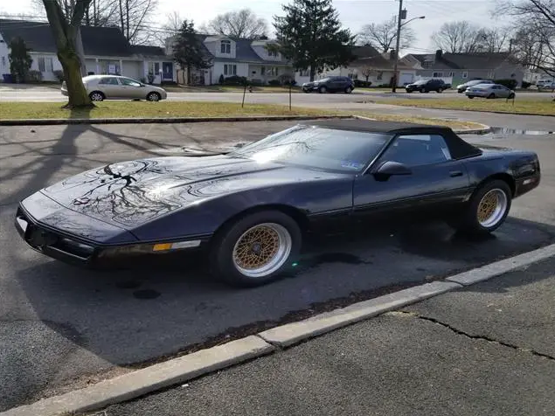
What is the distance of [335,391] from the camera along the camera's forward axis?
255 centimetres

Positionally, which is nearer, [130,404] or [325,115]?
[130,404]

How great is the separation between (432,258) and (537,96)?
55468mm

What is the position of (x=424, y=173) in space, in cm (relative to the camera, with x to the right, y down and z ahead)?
(142, -33, 484)

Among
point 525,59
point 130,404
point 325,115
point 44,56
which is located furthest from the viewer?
point 44,56

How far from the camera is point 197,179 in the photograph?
4.01m

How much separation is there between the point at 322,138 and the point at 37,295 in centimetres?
294

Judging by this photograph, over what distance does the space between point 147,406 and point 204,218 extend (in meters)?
1.42

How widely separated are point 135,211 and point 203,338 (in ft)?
3.44

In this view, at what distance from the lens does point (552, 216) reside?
21.5ft

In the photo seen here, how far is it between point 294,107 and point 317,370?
2095 cm

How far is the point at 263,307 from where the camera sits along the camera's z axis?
11.7ft

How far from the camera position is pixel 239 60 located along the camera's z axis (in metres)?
60.3

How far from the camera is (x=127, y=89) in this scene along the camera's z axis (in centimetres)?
2386

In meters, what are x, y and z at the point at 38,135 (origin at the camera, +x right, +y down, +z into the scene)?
(-5.41, -1.63, 11.34)

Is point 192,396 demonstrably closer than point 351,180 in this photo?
Yes

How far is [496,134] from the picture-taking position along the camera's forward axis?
16.7 m

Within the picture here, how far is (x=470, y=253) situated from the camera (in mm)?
5025

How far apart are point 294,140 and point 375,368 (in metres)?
2.86

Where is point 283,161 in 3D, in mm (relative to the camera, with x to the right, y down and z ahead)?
(57, -436, 4661)

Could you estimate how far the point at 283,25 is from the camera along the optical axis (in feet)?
206

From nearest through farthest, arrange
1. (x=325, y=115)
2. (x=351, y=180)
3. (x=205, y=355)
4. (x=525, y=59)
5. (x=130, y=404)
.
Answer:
1. (x=130, y=404)
2. (x=205, y=355)
3. (x=351, y=180)
4. (x=325, y=115)
5. (x=525, y=59)

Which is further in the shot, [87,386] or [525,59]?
[525,59]
